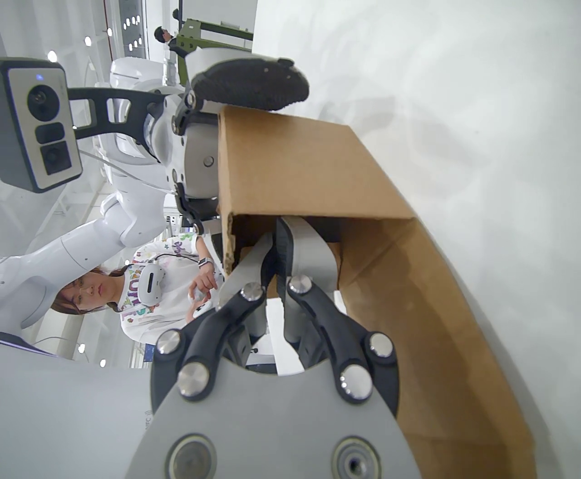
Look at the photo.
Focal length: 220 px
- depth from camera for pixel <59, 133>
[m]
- 0.112 m
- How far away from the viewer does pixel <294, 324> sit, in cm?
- 8.4 cm
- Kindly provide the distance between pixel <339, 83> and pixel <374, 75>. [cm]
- 3.9 cm
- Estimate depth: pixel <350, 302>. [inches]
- 5.6 in
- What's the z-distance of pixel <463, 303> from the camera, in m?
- 0.074 m
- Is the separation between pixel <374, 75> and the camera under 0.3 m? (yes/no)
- yes
